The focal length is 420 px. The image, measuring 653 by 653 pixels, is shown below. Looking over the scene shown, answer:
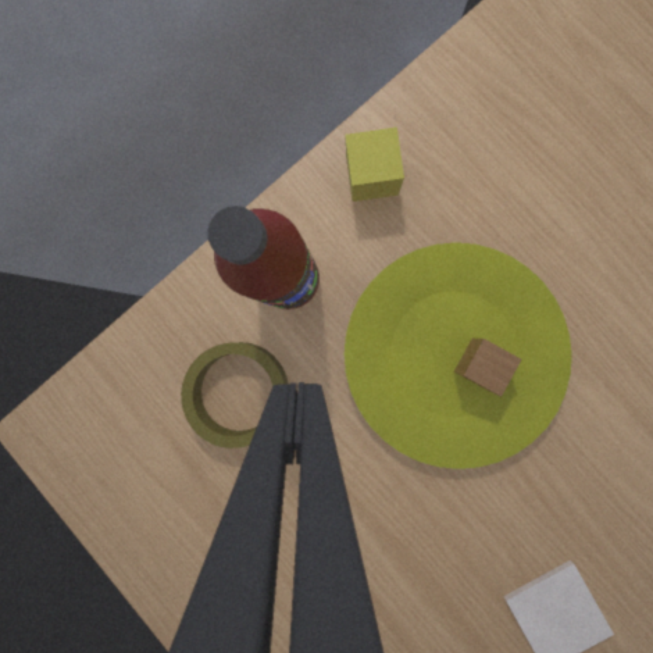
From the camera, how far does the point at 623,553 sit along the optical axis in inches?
15.43

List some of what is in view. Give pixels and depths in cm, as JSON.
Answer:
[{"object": "bottle", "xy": [274, 263], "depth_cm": 25.8}, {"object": "plate", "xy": [430, 341], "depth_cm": 40.2}, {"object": "tile", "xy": [559, 616], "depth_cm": 38.9}, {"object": "cube", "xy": [488, 366], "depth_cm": 36.2}]

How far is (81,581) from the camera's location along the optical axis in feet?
4.43

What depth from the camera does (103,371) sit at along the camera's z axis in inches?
16.80

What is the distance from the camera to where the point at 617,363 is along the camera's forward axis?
1.293 feet

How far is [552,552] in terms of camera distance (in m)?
0.40

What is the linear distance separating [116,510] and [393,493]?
0.27 m

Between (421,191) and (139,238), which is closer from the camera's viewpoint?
(421,191)

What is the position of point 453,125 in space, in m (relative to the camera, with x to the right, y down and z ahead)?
(0.127, -0.200, 0.407)

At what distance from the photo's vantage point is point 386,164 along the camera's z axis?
36.5 cm

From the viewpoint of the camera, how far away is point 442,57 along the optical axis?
0.41m

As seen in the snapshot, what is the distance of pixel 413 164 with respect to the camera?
1.343ft

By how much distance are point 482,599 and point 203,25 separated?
73.5 cm

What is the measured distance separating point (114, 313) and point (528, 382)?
130.1 centimetres

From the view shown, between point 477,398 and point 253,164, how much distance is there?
0.76m

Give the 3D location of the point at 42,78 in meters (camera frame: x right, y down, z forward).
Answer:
(-0.309, -0.271, 0.458)
